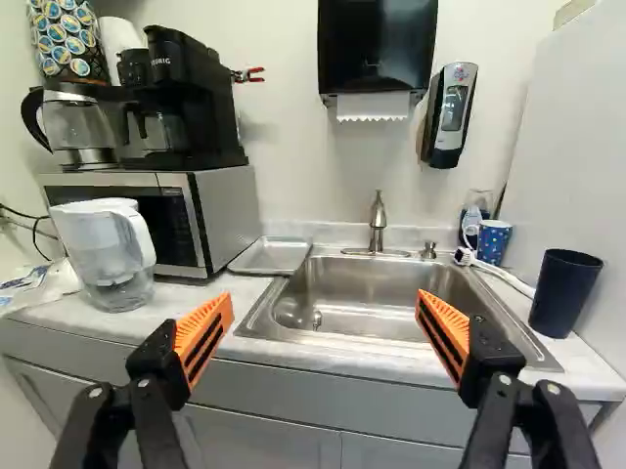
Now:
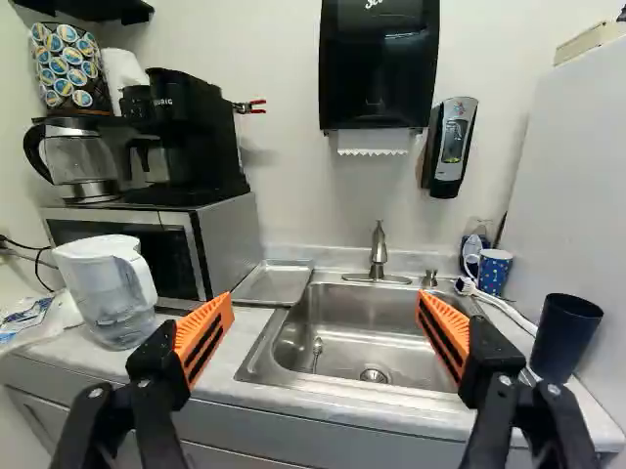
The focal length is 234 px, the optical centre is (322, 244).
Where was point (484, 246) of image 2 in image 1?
[484, 217]
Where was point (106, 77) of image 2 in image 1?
[103, 47]
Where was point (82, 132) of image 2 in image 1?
[80, 97]
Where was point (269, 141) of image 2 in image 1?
[267, 113]
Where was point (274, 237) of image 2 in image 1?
[273, 214]
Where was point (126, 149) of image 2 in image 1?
[123, 114]
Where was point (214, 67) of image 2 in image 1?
[212, 37]
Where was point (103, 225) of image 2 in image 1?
[100, 189]
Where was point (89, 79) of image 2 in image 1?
[87, 48]
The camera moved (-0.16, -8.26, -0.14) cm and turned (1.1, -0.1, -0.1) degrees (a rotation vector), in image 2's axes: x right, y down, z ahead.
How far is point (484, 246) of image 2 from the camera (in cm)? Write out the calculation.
Match in image 1: (484, 217)
Lens distortion: small
With the camera's turn undone = (484, 217) rotated by (-1.1, 0.1, 0.1) degrees = (484, 222)
Parallax in y = 222 - 246 = -24 px
Pixels from centre = 222 - 244 = -22 px
Depth = (focal length * move down - pixels from centre * move ahead) / parallax = (234 * (-8.26) - (-22) * (-0.14)) / (-24) = (-1932.84 - 3.08) / (-24) = -1935.92 / (-24) = 80.7 cm
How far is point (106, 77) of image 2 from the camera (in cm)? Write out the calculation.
Match in image 1: (103, 47)
Lens distortion: too large to triangulate
Estimated depth: about 74.8 cm
